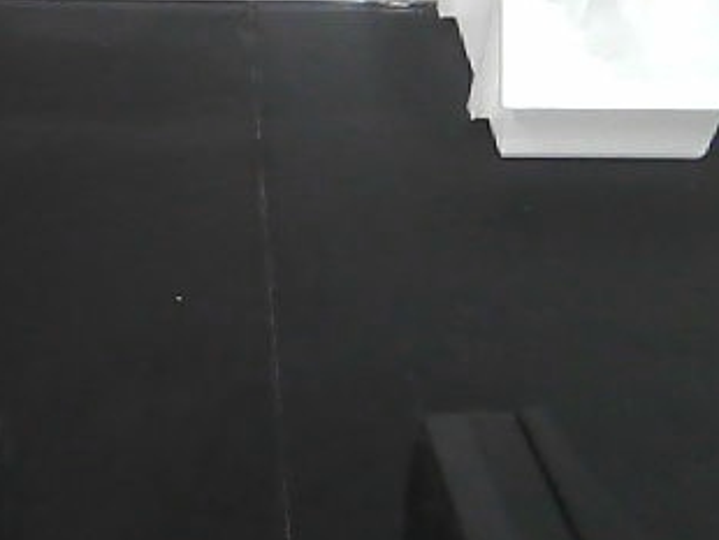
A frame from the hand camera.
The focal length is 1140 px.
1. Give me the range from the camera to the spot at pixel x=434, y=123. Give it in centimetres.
Approx. 75.6 cm.
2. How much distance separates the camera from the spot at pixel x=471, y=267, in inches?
Approx. 25.7 in.
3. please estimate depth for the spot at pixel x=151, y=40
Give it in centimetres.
Approx. 80.6 cm.
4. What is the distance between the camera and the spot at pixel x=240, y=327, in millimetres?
Approx. 599 mm.
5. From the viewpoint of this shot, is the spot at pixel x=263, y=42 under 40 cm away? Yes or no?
No.
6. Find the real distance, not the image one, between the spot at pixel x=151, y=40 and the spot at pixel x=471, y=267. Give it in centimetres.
Approx. 30.8 cm.
